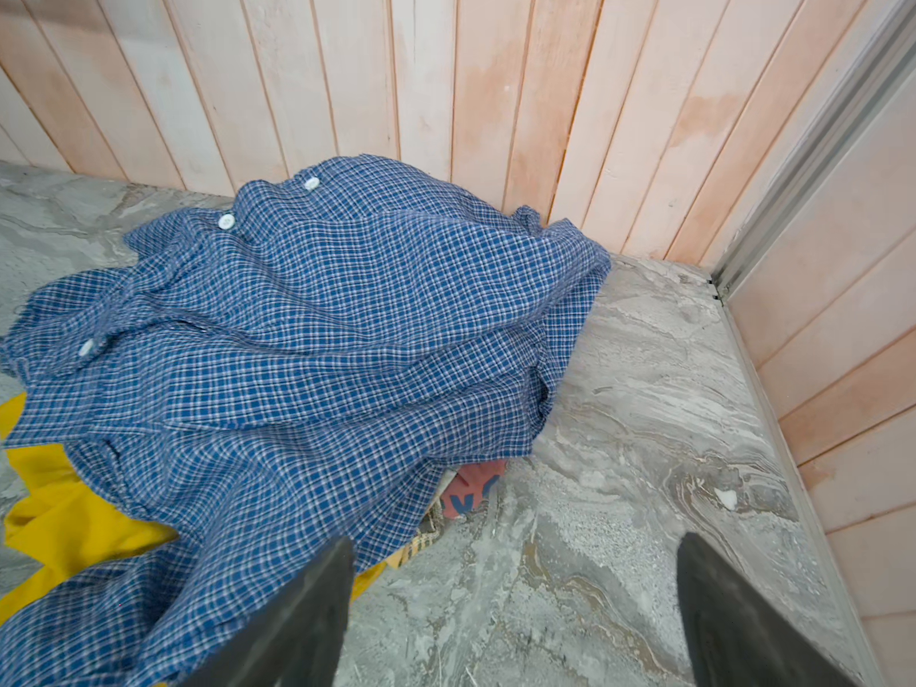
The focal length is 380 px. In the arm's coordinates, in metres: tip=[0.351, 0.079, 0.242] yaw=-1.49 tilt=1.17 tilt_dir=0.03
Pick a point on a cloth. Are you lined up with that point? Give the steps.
Cloth: pixel (263, 382)
Where the gripper would land, going straight down: (468, 637)
Error right in the image ≈ -0.131 m
Error up in the image ≈ 0.103 m
Image right, in the arm's axes = (cos(yaw), sin(yaw)) = (cos(-1.49), sin(-1.49)) = (0.081, -0.997)
Image up, in the arm's axes = (-sin(yaw), cos(yaw)) = (0.997, 0.081)
Move = error right × image right + error up × image up = -0.131 × (0.081, -0.997) + 0.103 × (0.997, 0.081) = (0.092, 0.139) m
New position = tip + move = (0.351, 0.079) + (0.092, 0.139) = (0.443, 0.218) m
Distance to move = √(0.092² + 0.139²) = 0.167 m
Lined up (within 0.02 m)? 0.167 ≥ 0.02, so no
